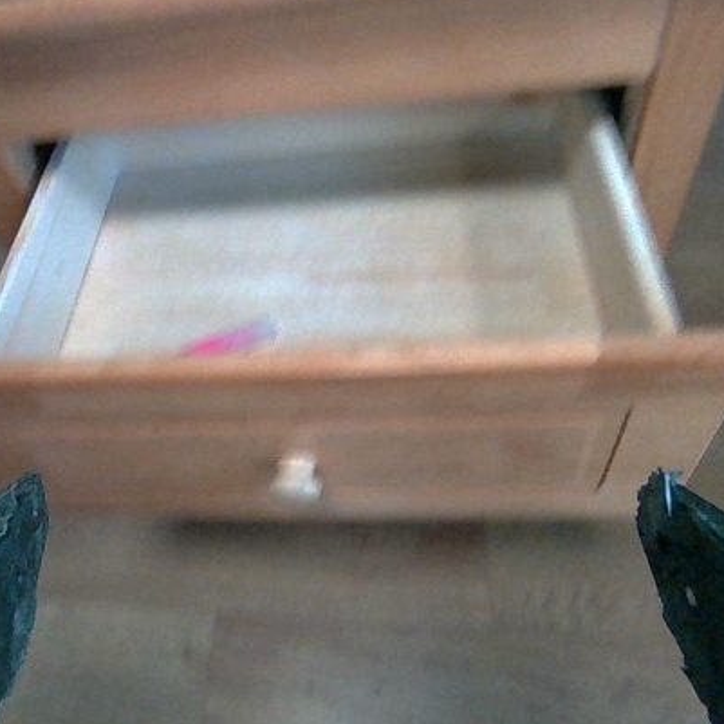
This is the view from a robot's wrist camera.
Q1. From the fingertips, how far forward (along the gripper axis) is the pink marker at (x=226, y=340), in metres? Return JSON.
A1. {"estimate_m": 0.312}

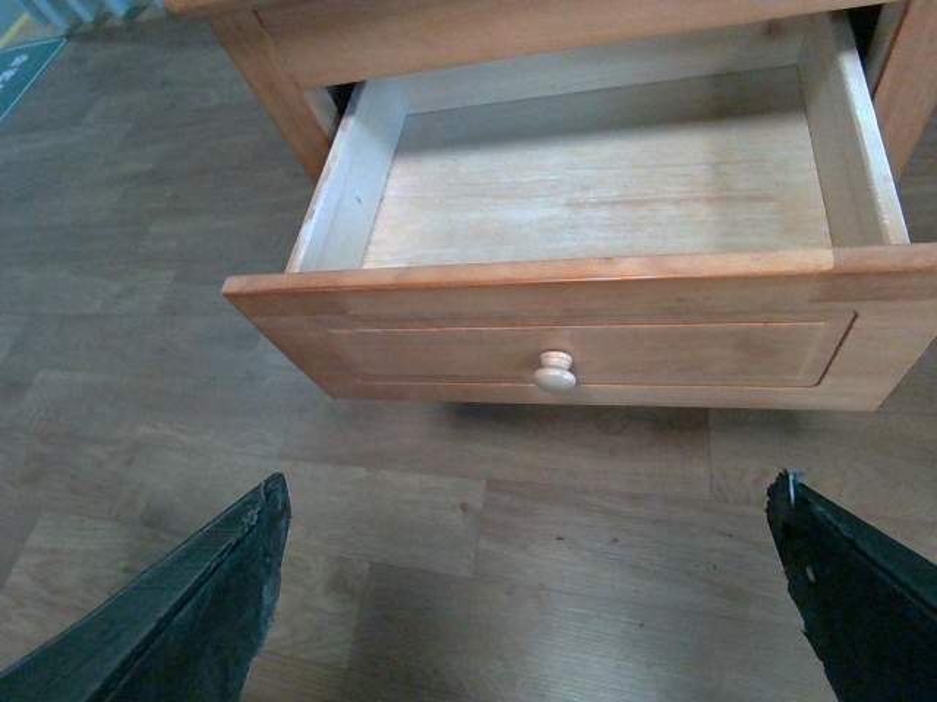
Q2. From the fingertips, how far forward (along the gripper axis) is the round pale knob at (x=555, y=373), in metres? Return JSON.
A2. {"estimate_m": 0.202}

